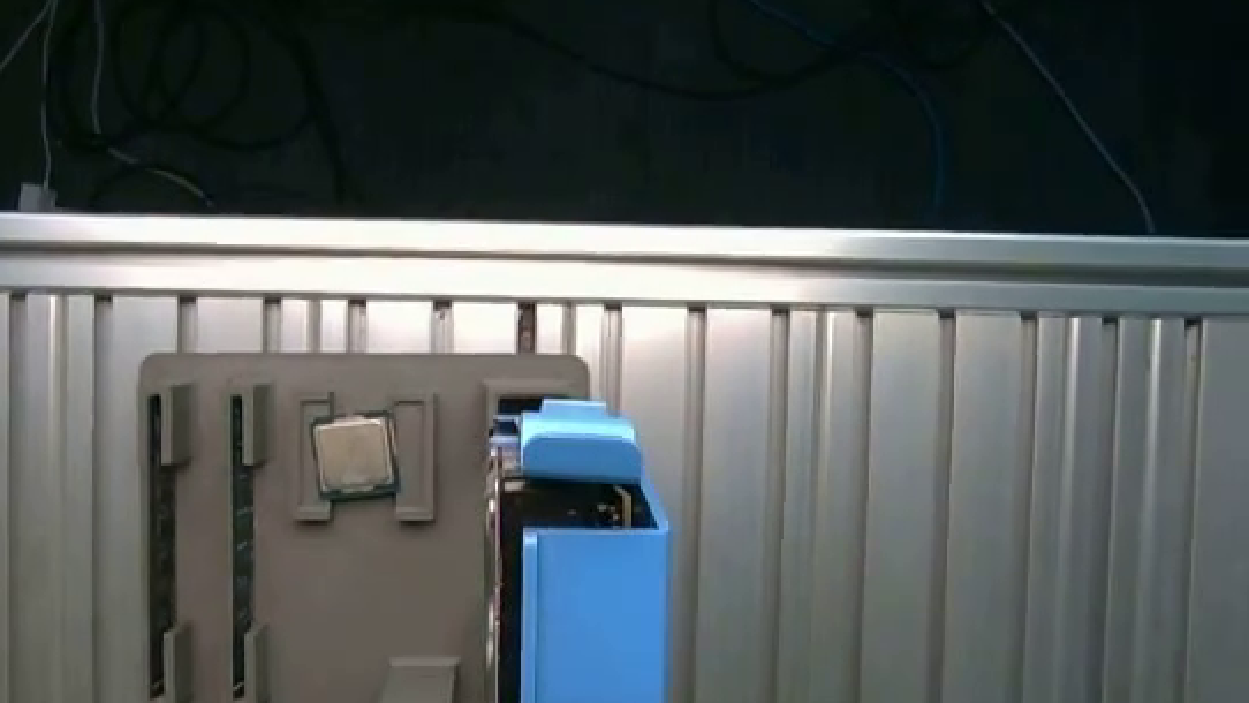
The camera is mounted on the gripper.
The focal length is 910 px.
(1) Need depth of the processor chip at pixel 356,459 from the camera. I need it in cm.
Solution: 40.9 centimeters.
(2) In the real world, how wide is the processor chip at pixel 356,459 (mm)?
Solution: 35 millimeters.
